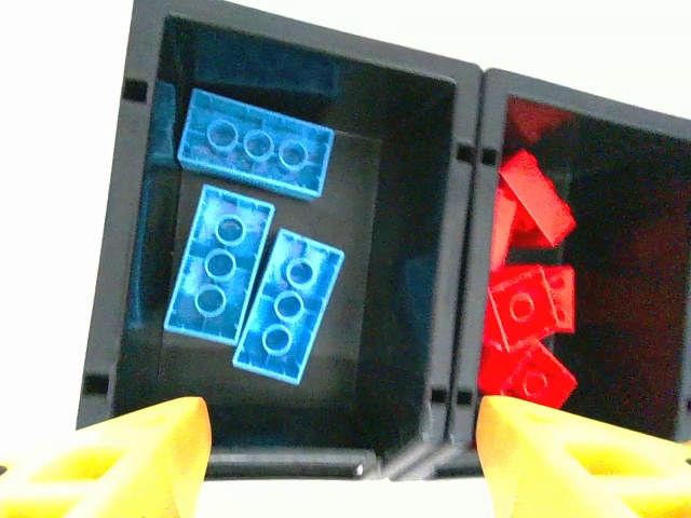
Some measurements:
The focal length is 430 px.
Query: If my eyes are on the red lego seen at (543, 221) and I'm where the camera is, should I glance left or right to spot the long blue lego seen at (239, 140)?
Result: left
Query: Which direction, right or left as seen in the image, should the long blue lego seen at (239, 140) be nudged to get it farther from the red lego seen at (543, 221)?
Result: left
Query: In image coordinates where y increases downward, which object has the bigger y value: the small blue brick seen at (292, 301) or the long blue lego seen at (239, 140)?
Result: the small blue brick
